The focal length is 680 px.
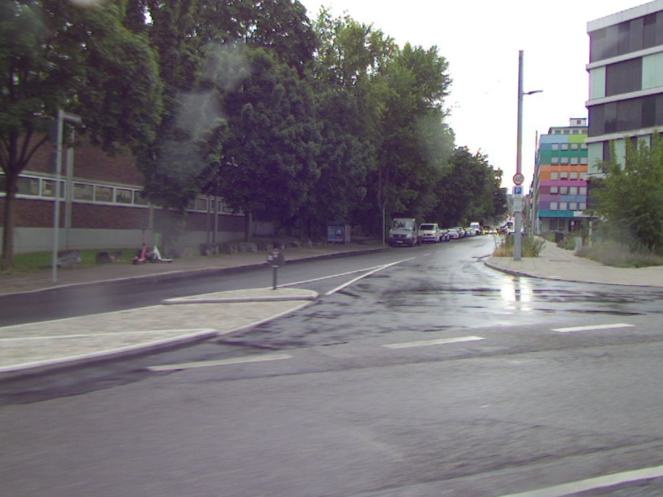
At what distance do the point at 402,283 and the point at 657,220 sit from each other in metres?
19.5

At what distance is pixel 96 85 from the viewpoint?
18.4 metres

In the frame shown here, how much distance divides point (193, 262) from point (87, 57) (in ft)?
23.5

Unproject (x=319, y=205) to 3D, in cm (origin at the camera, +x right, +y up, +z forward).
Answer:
(-89, 275, 4485)

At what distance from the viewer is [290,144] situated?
119 ft

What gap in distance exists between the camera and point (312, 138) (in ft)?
144

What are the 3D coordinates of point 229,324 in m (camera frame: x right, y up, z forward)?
(-1.53, -1.08, 10.04)

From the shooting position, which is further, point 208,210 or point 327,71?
point 327,71

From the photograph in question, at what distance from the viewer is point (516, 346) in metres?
8.40

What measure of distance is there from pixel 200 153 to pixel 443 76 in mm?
40396

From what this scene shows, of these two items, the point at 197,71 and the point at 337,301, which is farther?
the point at 197,71

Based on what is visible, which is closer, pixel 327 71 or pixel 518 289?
pixel 518 289

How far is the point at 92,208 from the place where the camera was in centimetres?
3101

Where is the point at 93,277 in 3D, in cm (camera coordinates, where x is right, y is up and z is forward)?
(-626, -72, 1741)

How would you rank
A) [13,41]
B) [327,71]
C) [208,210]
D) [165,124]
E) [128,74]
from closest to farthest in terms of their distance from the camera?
[13,41] → [128,74] → [165,124] → [208,210] → [327,71]

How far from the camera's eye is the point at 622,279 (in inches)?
789

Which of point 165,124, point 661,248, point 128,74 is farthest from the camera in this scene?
point 661,248

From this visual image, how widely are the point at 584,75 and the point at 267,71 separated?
46469 mm

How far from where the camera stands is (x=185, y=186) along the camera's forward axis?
27.3 meters

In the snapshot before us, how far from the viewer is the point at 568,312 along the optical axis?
1159 centimetres

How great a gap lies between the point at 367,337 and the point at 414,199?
6260 centimetres

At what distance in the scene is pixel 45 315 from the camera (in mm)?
10662

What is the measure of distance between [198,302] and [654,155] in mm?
24673
